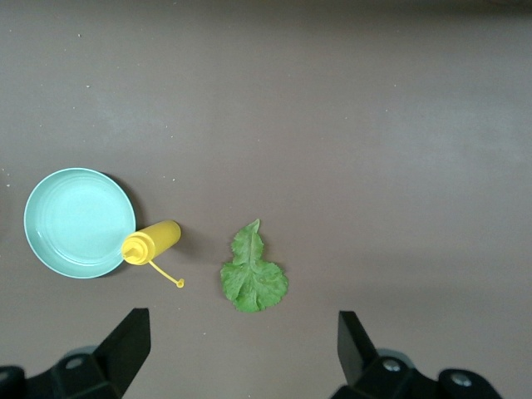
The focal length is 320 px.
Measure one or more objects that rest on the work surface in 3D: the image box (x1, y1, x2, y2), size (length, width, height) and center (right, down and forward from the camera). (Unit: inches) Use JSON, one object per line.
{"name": "yellow squeeze bottle", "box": [121, 220, 185, 288], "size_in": [3.8, 1.8, 6.1], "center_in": [-5.9, 2.9, 20.3]}
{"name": "green leaf", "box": [220, 219, 288, 313], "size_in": [6.0, 4.3, 0.8], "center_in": [-1.2, 5.2, 23.1]}

